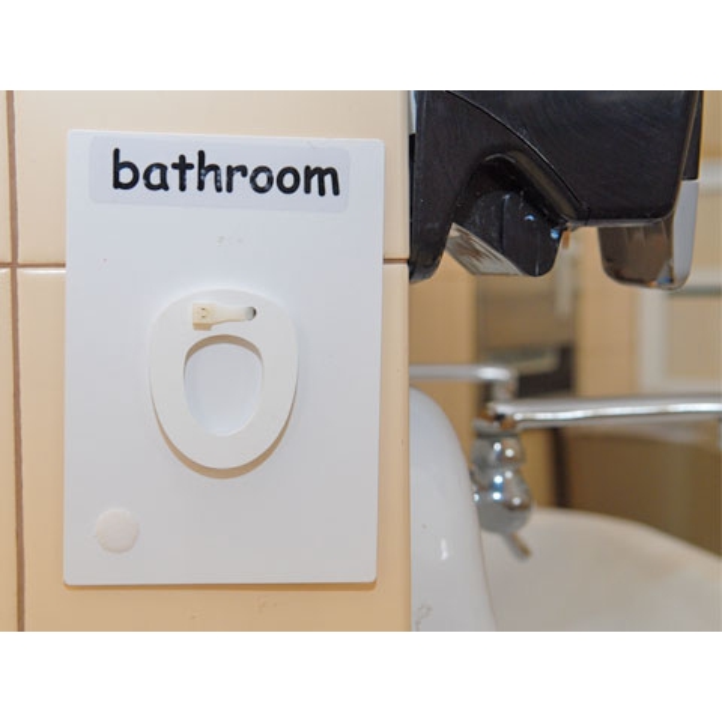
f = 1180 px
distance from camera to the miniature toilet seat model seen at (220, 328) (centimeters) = 53.3
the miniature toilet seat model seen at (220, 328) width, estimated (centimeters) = 6.6
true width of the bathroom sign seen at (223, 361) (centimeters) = 14.0
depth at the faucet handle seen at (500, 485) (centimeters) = 77.9
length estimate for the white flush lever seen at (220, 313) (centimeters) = 2.8
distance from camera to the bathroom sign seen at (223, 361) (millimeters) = 541
